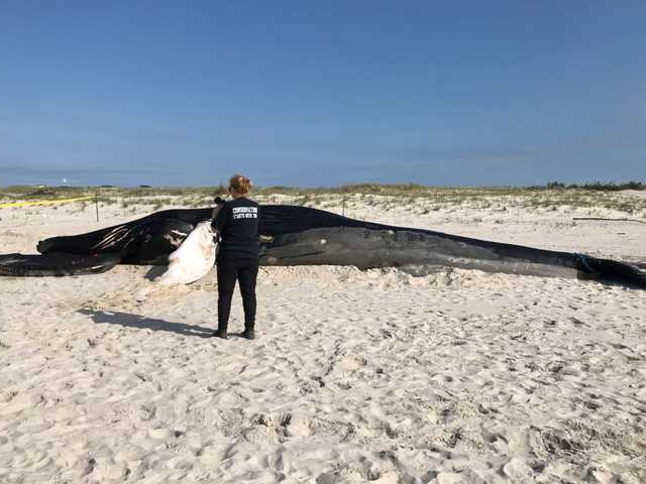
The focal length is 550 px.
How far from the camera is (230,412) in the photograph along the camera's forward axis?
3620 mm

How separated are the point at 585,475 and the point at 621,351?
2.45 meters

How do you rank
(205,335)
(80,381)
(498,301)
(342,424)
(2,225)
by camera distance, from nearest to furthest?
(342,424) < (80,381) < (205,335) < (498,301) < (2,225)

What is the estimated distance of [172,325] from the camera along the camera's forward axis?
19.2 feet

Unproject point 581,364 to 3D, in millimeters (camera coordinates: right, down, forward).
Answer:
(2162, 1025, 4656)

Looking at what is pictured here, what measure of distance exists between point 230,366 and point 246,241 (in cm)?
121

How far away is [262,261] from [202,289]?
4.34 ft

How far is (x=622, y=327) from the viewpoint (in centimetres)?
587

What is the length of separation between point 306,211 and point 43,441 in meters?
6.57

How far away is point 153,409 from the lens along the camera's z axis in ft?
12.1

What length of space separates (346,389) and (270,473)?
4.09 feet

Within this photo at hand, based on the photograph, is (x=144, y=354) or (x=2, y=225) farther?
(x=2, y=225)

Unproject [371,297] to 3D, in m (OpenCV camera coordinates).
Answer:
(0.64, 0.74, 7.28)

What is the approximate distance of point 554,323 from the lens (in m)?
6.03

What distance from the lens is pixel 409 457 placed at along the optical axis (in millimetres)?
3070

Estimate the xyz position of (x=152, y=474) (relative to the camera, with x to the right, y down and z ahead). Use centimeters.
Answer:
(-90, 123, 288)

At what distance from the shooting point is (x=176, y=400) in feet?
12.6

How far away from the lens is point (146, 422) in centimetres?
349

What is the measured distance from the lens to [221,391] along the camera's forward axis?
3984mm

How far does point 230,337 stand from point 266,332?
15.7 inches

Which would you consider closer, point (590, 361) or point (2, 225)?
point (590, 361)

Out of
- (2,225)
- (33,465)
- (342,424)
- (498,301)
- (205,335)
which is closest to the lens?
(33,465)

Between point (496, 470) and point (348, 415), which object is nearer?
point (496, 470)
